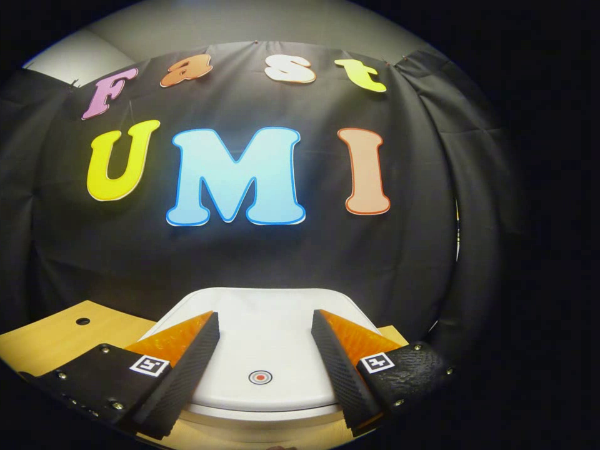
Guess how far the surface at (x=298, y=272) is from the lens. 49.0cm.
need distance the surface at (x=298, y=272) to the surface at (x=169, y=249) 34.1cm.
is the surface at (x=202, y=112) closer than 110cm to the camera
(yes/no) Yes.
